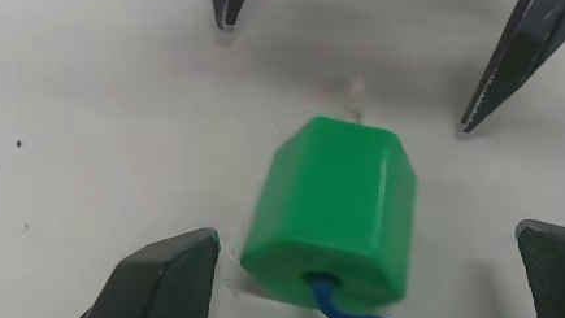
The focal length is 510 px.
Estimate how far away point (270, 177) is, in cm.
10.8
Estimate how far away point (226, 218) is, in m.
0.110
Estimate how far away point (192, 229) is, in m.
0.108
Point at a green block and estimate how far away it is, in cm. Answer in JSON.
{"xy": [335, 213], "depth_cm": 8.9}
